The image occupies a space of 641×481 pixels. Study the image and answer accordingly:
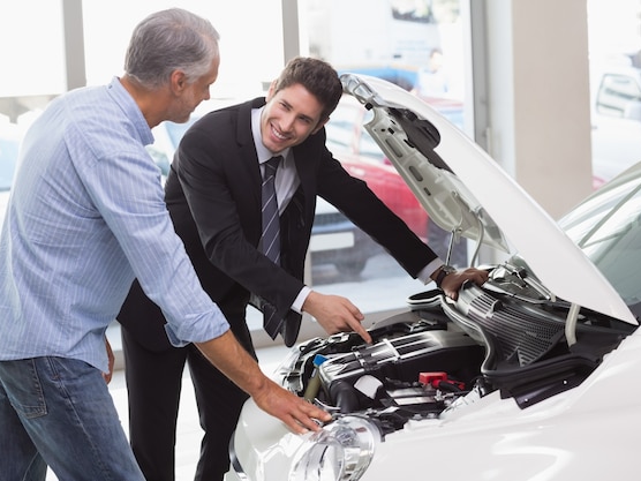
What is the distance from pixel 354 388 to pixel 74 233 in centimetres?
71

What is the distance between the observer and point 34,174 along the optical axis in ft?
6.64

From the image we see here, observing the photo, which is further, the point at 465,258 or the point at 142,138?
the point at 465,258

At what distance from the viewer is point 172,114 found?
215 cm

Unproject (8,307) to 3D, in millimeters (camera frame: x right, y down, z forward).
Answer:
(-610, 131, 2053)

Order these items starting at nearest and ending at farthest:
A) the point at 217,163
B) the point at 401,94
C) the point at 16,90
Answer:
the point at 401,94, the point at 217,163, the point at 16,90

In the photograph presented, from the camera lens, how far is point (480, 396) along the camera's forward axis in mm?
2088

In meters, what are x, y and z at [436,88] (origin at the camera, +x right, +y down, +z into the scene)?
(0.75, -0.98, 6.77)

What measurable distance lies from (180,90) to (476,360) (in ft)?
3.22

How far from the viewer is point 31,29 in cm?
553

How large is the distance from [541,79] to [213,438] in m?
4.23

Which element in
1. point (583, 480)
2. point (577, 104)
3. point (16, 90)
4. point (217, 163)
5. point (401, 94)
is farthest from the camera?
point (577, 104)

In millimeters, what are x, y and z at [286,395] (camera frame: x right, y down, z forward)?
(-70, 320, 2175)

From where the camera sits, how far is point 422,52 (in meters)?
6.67

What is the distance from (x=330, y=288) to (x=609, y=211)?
152 inches

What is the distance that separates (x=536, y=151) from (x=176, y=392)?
13.7 ft

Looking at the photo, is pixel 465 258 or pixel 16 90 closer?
pixel 16 90

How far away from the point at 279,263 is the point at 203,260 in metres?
0.21

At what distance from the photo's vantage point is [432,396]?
2.27 meters

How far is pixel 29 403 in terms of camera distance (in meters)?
2.05

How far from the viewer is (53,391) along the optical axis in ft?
6.61

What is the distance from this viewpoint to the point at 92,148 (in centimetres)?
198
